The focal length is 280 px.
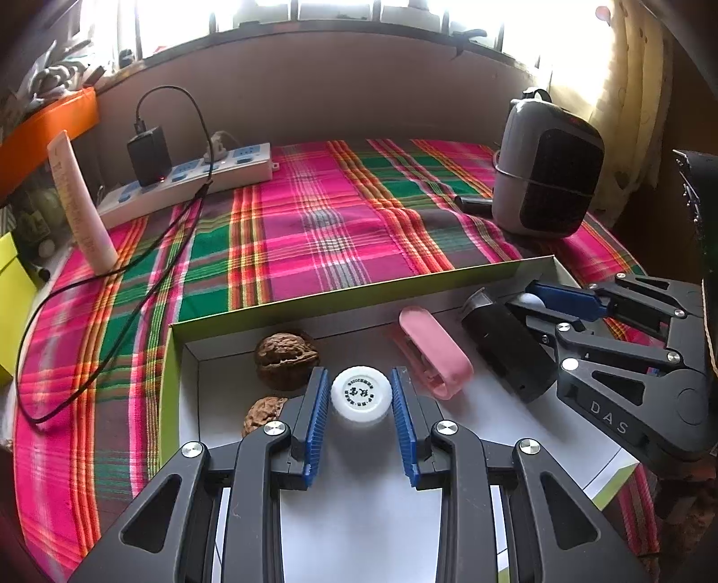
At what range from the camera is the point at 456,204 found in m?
0.261

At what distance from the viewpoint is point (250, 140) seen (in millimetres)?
385

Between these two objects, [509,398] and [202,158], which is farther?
[202,158]

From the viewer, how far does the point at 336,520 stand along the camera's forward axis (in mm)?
93

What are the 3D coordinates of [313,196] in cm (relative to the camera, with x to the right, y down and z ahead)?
(-4.4, -10.5, 25.3)

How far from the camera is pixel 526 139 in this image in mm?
159

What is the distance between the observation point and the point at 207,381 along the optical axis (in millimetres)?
130

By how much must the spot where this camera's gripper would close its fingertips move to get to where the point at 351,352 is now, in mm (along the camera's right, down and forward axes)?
(-4, -9, 16)

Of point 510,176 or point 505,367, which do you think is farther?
point 510,176

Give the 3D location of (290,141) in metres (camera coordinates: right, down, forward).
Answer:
(-0.119, -0.282, 0.408)

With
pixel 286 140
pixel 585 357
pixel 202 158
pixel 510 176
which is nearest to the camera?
pixel 585 357

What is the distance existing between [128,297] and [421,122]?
0.531m

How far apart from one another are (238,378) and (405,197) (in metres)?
0.224

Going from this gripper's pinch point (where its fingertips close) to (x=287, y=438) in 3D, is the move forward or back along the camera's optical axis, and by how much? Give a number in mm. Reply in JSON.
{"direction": "back", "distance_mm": 55}

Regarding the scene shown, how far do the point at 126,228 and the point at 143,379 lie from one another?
0.717 feet

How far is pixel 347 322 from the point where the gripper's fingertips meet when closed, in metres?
0.031

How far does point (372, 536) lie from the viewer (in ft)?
0.292

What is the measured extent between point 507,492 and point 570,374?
53 mm

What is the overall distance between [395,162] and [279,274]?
238 millimetres

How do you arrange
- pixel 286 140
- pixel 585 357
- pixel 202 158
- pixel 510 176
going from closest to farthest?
1. pixel 585 357
2. pixel 510 176
3. pixel 202 158
4. pixel 286 140

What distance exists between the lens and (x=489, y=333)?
13.3 centimetres

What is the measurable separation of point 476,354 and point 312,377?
95mm

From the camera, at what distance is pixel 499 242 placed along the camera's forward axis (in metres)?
0.222

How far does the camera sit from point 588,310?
121 millimetres

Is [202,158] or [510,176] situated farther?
[202,158]

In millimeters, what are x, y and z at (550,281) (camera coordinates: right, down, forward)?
(138, -17, 165)

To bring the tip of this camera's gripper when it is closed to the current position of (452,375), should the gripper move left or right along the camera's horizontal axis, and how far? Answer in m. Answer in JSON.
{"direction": "right", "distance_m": 0.043}
